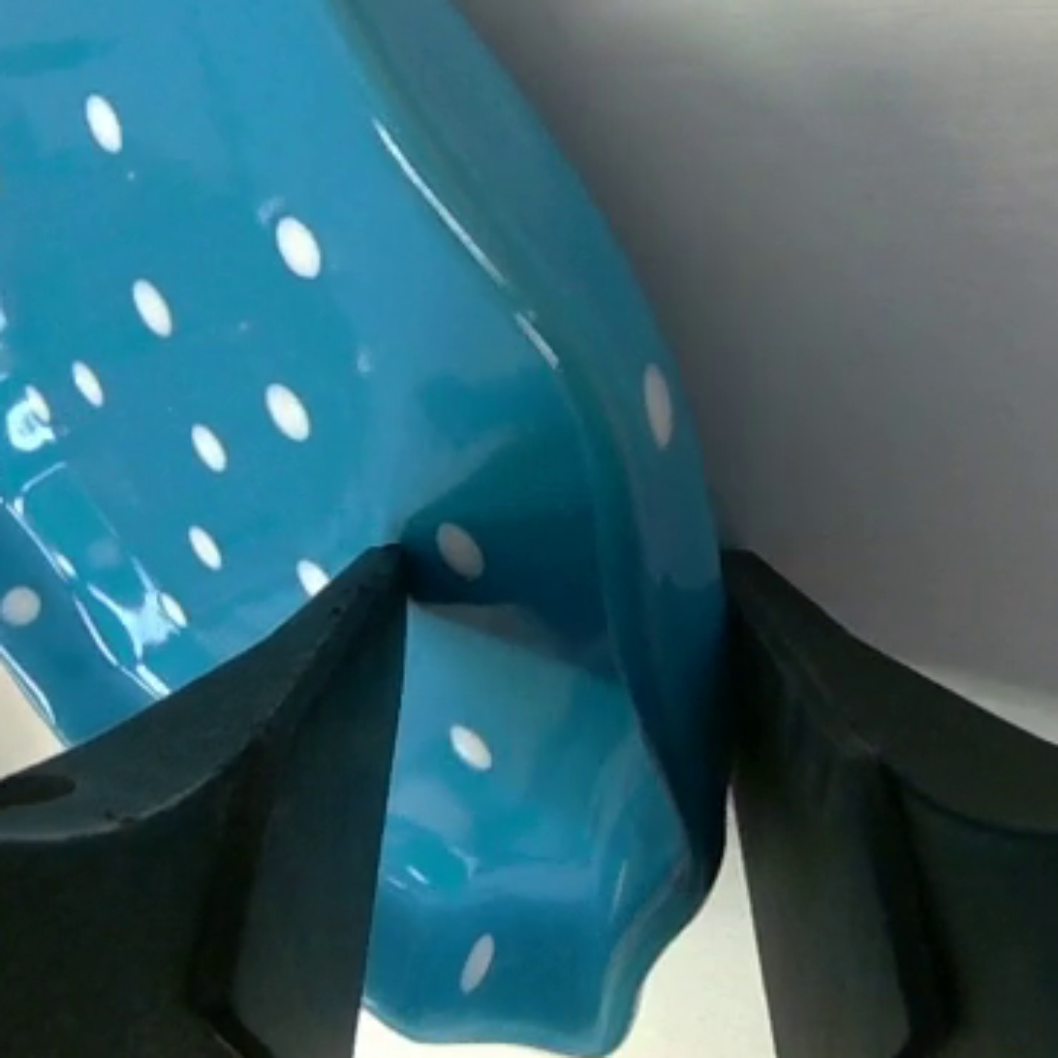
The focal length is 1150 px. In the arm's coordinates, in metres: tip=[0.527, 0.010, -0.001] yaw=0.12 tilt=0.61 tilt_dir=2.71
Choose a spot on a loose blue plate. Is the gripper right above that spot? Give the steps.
Loose blue plate: at (132, 277)
Spot straight below the gripper: (562, 580)
Offset right in the image ≈ -0.075 m
Offset up in the image ≈ 0.026 m
Image right, in the arm's axes = (cos(yaw), sin(yaw)) = (cos(0.12), sin(0.12)) = (0.993, 0.120)
Image up, in the arm's axes = (-sin(yaw), cos(yaw)) = (-0.120, 0.993)
Move = offset right * image right + offset up * image up = -0.075 * (0.993, 0.120) + 0.026 * (-0.120, 0.993) = (-0.078, 0.017) m
Target = tip + move = (0.527, 0.010) + (-0.078, 0.017) = (0.449, 0.027) m
Length of the move = sqrt((-0.078)^2 + 0.017^2) = 0.080 m
Lined up (within 0.02 m)? 0.080 >= 0.02, so no
